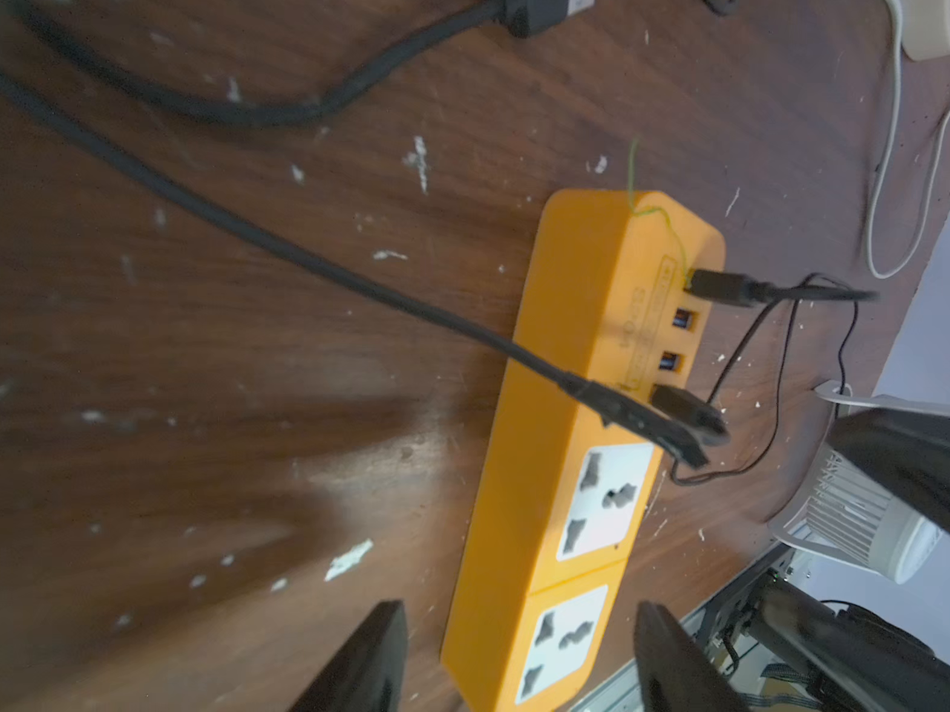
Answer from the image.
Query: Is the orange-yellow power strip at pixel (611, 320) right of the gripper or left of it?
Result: Right
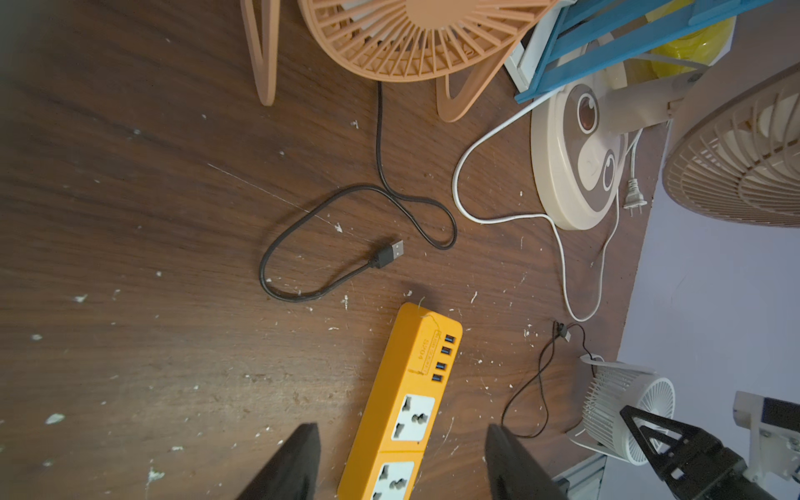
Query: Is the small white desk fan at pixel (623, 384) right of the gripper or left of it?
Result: Right
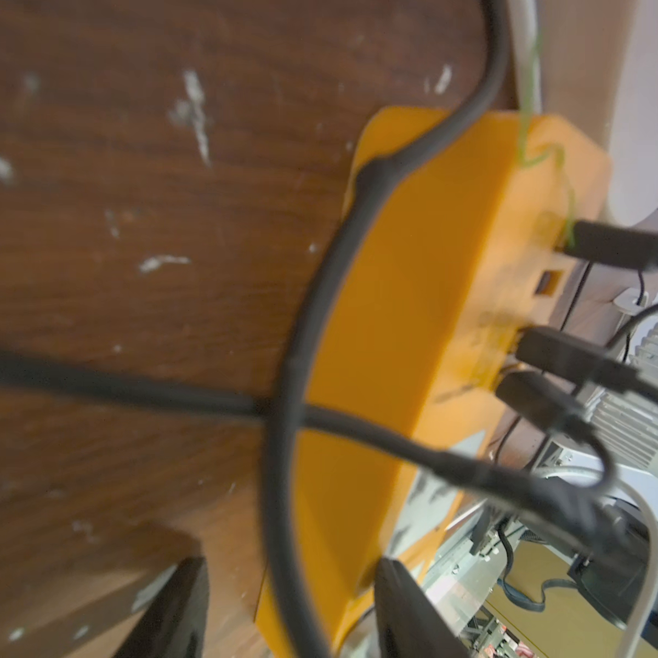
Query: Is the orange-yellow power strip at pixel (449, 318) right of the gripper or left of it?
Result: Right
